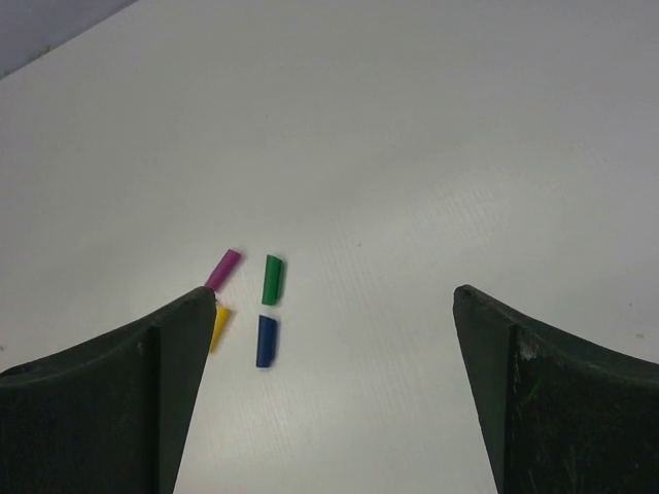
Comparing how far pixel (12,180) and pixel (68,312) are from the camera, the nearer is pixel (68,312).
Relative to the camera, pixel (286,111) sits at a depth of 38.4 centimeters.
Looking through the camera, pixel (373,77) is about 36.5 centimeters away.
